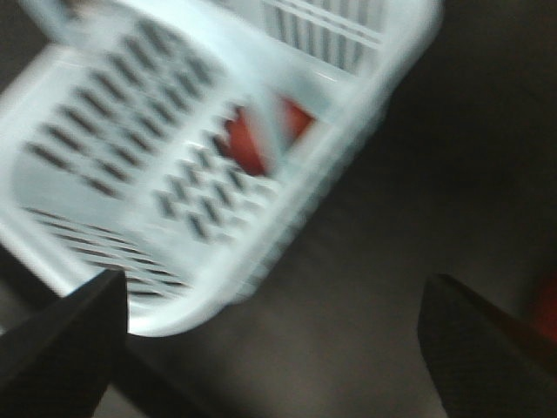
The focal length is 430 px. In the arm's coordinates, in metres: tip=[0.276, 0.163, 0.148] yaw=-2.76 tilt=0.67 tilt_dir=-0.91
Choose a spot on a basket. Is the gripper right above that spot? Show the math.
Basket: pixel (348, 131)
Spot straight below the gripper: (334, 312)
Gap right in the image ~ 0.018 m
Gap up in the image ~ 0.099 m
Image right, in the arm's axes = (cos(yaw), sin(yaw)) = (cos(-2.76), sin(-2.76)) = (-0.928, -0.372)
Image up, in the arm's axes = (-sin(yaw), cos(yaw)) = (0.372, -0.928)
Move = gap right * image right + gap up * image up = 0.018 * (-0.928, -0.372) + 0.099 * (0.372, -0.928) = (0.020, -0.099) m
Goal = tip + move = (0.276, 0.163) + (0.020, -0.099) = (0.296, 0.064) m
Length of the move = sqrt(0.020**2 + (-0.099)**2) = 0.101 m
Lined up (within 0.02 m)? 0.101 >= 0.02, so no
